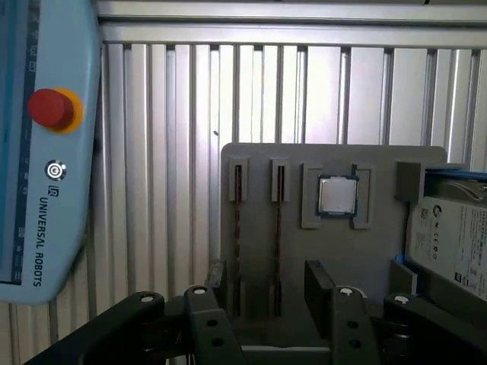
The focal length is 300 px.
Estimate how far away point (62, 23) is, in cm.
23.6
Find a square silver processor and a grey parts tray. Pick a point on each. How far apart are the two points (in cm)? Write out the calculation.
Square silver processor: pixel (337, 198), depth ≈ 26.5 cm
Grey parts tray: pixel (269, 180), depth ≈ 27.2 cm
Offset across the image ≈ 6.1 cm
Depth offset = 27.2 − 26.5 = 0.7 cm
Total distance = √(offset across the image² + depth offset²) = √(6.1² + 0.7²) = 6.1 cm
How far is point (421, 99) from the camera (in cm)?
27.4
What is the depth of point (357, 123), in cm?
27.7
